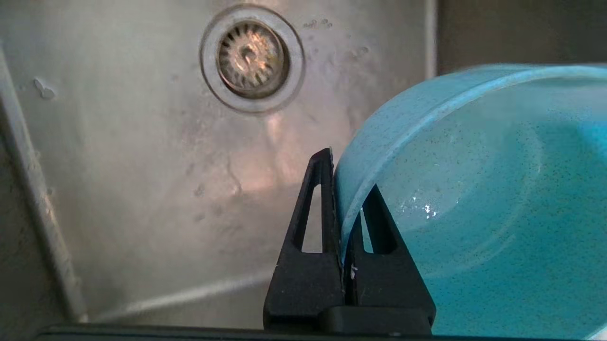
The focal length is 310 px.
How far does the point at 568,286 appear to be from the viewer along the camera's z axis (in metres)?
0.154

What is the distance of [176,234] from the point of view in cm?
35.3

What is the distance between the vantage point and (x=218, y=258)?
0.369 meters

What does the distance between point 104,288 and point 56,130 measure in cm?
17.7

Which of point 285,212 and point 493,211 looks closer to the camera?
point 493,211

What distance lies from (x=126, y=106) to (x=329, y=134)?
22.2cm

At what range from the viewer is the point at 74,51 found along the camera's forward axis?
0.287 metres

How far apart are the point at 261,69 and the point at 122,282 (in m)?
0.286

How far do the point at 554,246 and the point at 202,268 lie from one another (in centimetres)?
33.4

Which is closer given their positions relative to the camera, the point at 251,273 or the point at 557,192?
the point at 557,192

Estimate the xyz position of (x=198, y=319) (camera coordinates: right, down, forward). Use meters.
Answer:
(-0.126, 0.173, 0.367)

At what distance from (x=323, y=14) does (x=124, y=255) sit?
350 mm

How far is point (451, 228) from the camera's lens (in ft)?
0.580

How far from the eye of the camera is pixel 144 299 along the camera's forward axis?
0.354 m

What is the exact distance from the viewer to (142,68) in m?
0.308

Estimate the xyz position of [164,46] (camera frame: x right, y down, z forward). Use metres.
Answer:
(-0.140, -0.130, 0.309)

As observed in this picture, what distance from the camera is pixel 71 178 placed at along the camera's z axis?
1.024ft

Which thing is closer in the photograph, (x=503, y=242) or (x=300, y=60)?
(x=503, y=242)

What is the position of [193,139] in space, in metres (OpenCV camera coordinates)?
(-0.121, -0.040, 0.338)

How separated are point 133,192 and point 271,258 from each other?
175mm

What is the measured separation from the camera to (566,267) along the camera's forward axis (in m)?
0.157
